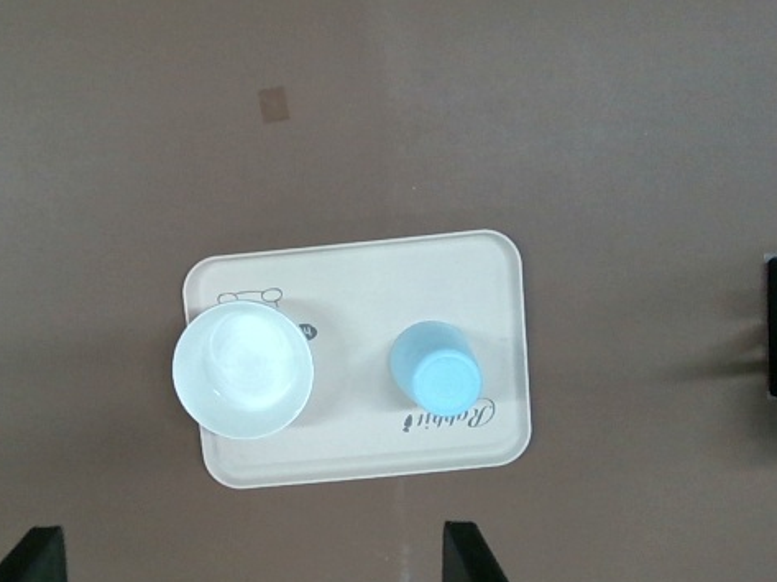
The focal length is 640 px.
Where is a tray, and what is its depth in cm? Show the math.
Position in the image: (352, 295)
Opposite edges: (348, 243), (371, 475)
Size in pixels = sqrt((371 - 348)^2 + (475 - 243)^2) = 233 px
Physical size ≈ 22.0 cm
Distance = focal length * physical size / size in pixels = 640 * 22.0 / 233 = 60.4 cm
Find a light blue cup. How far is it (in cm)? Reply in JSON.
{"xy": [432, 362], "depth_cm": 49.6}
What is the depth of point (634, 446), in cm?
59.5
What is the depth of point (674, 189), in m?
0.57
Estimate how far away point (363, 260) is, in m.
0.58
